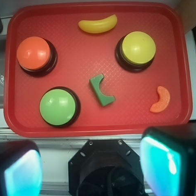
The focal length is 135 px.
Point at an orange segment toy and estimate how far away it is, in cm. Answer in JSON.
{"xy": [161, 100], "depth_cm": 29.0}
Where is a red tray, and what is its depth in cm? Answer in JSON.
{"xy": [91, 123], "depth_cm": 29.0}
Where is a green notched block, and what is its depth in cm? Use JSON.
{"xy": [98, 92], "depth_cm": 28.0}
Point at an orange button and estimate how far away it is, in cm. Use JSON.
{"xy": [34, 54], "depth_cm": 26.6}
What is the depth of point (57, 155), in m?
0.295
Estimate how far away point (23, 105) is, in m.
0.293
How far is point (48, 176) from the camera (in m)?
0.291
